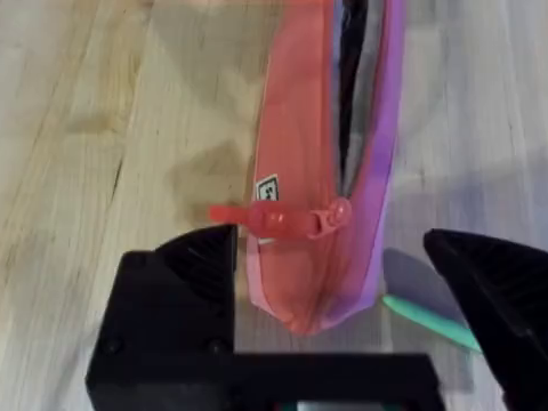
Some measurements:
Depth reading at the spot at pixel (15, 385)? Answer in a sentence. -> The range from the camera to the spot at pixel (15, 385) is 0.24 m.
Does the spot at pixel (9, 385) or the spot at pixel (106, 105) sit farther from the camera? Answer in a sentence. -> In terms of distance to the camera, between the spot at pixel (9, 385) and the spot at pixel (106, 105) the larger belongs to the spot at pixel (106, 105).
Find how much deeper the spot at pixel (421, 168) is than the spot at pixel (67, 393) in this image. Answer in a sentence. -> The depth of the spot at pixel (421, 168) exceeds that of the spot at pixel (67, 393) by 0.06 m.
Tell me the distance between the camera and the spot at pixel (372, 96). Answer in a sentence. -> Along the camera's viewing axis, the spot at pixel (372, 96) is 0.21 m out.
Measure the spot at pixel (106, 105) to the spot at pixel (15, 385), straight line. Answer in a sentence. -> distance from the spot at pixel (106, 105) to the spot at pixel (15, 385) is roughly 0.20 m
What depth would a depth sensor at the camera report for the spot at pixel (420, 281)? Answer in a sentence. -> The spot at pixel (420, 281) has a depth from the camera of 0.27 m.
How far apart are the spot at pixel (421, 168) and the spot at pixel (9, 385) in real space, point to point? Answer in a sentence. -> Measured in 3D, the distance from the spot at pixel (421, 168) to the spot at pixel (9, 385) is 0.30 m.
